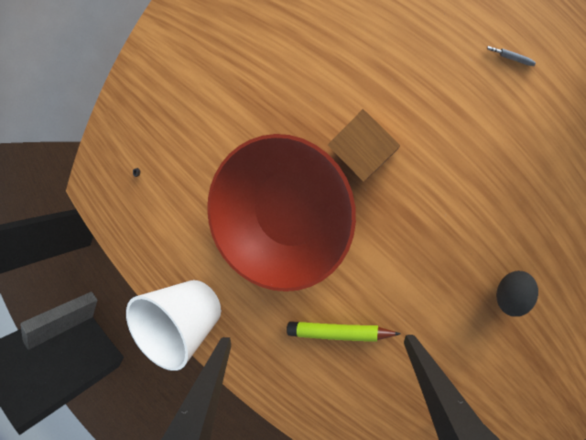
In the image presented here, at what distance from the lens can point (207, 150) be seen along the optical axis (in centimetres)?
27.6

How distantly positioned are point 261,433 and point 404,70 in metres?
1.61

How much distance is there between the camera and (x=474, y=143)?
19.7 cm

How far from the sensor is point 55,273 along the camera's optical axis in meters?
1.62

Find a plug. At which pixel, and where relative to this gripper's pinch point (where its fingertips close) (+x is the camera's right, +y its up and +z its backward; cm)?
[513,56], offset (17.5, 19.6, -4.1)

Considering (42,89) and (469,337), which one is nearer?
(469,337)

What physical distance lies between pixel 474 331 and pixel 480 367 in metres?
0.05

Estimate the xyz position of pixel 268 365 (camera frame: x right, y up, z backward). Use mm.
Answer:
(-28, -167, -299)

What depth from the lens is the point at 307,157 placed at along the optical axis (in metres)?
0.23

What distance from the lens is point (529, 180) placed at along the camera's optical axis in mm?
185

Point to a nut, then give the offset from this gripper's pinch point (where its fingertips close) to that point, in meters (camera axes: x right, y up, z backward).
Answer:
(136, 172), offset (-0.201, 0.114, -0.184)

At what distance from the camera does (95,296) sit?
4.727ft

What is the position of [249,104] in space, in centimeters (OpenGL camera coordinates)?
(-4.1, 11.0, -25.3)

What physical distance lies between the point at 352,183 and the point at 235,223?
0.363 feet

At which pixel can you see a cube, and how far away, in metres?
[363, 145], 0.193 metres

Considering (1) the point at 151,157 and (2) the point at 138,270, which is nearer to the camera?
(1) the point at 151,157

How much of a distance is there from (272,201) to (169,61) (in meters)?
0.21

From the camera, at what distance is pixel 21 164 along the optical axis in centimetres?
164.1

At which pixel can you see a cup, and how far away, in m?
(160, 332), 0.280 m

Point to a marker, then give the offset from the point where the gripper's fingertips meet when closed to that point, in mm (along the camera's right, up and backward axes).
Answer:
(339, 332), offset (30, -47, -126)

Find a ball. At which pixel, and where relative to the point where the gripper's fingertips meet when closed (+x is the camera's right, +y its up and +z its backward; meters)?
(517, 293), offset (0.165, -0.001, -0.049)

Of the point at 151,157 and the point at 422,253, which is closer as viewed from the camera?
the point at 422,253

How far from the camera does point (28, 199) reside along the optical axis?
5.394 ft
